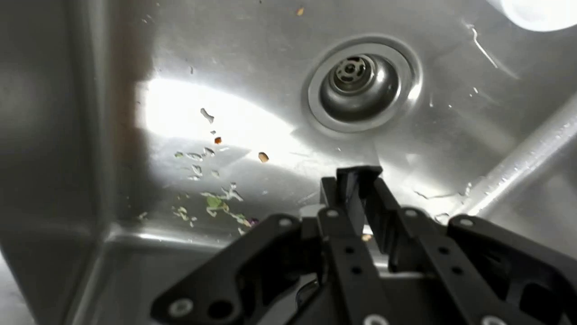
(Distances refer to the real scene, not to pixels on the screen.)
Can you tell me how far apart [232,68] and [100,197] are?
0.234m

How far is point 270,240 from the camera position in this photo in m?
0.109

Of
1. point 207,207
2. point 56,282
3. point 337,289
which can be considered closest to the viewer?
point 337,289

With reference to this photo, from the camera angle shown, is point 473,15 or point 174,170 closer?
point 473,15

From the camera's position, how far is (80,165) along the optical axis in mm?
332

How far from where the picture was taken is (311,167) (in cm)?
40.8

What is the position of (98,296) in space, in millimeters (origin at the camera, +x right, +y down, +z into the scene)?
(-250, 172, 430)

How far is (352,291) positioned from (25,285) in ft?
1.065

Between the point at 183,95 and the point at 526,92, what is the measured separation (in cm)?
35.3

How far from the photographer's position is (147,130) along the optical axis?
0.349 meters

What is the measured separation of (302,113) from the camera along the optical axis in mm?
348

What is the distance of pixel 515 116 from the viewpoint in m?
0.370

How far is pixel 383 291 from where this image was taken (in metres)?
0.079

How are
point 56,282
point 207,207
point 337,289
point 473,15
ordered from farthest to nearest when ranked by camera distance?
point 207,207
point 56,282
point 473,15
point 337,289

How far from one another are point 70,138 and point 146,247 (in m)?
0.223

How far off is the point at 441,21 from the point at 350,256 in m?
0.271

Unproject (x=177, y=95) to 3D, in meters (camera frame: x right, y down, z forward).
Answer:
(-0.110, -0.067, 0.322)

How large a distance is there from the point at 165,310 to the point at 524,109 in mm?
414

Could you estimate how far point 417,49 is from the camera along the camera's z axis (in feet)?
1.006

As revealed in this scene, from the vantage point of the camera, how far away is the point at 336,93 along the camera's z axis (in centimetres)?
33.7

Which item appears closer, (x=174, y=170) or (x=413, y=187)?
(x=174, y=170)

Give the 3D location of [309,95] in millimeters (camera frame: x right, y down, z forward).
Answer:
(18, -69, 332)

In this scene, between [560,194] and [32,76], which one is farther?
[560,194]
